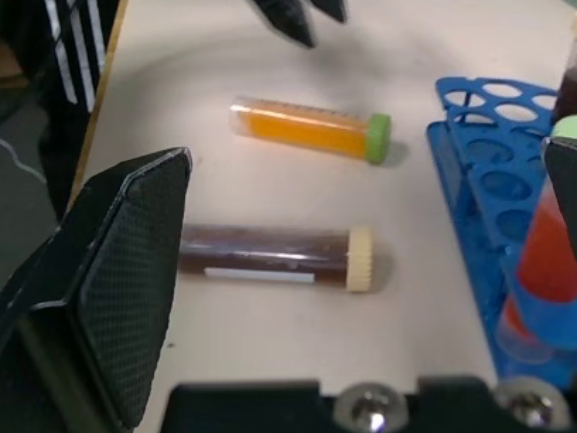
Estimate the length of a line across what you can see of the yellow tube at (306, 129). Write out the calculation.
True span ≈ 11.4 cm
Opposite edges: (232, 121), (388, 139)
Span in pixels = √((388 - 232)² + (139 - 121)²) = 157 px
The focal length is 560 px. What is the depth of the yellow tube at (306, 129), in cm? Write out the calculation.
Depth = focal length × true span / span in pixels = 560 × 11.4 / 157 = 40.7 cm
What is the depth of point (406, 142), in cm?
41.3
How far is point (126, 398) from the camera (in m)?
0.07
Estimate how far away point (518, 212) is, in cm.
27.7
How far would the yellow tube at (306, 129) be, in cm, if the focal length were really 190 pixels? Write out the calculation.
Depth = focal length × true span / span in pixels = 190 × 11.4 / 157 = 13.8 cm
